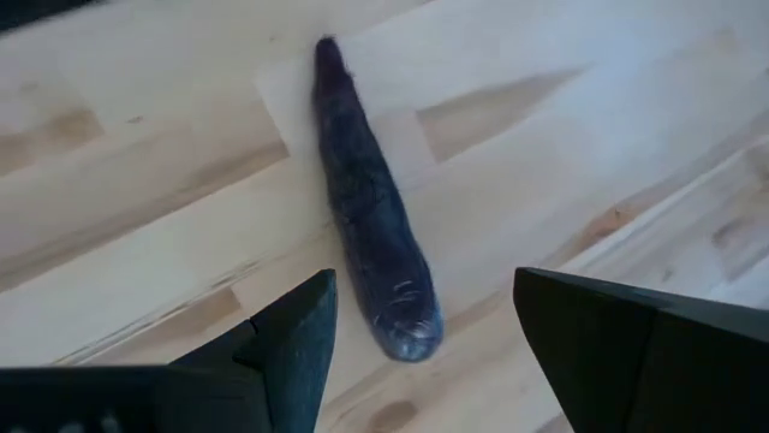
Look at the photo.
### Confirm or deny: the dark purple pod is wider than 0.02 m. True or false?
True.

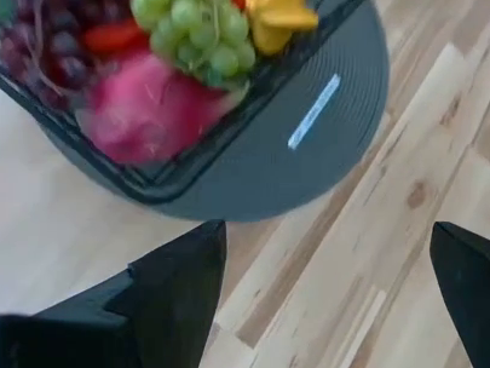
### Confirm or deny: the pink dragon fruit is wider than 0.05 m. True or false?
True.

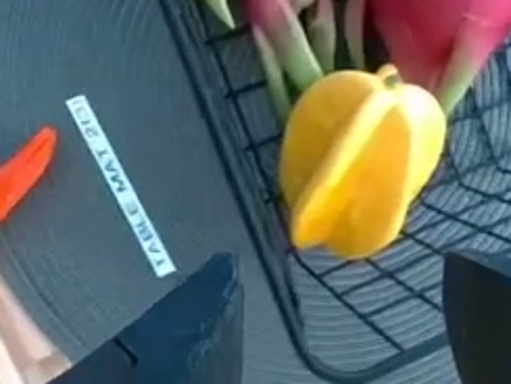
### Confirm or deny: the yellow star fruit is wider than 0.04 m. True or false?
True.

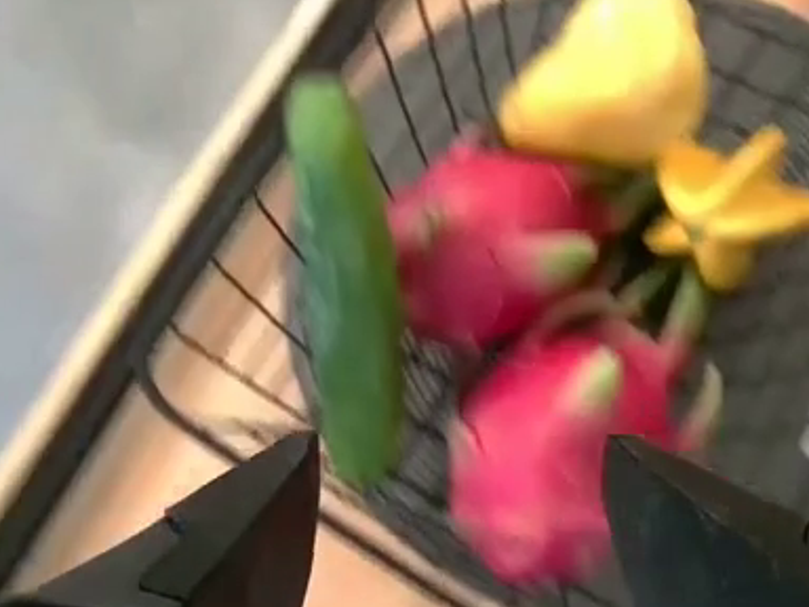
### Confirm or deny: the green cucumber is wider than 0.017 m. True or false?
True.

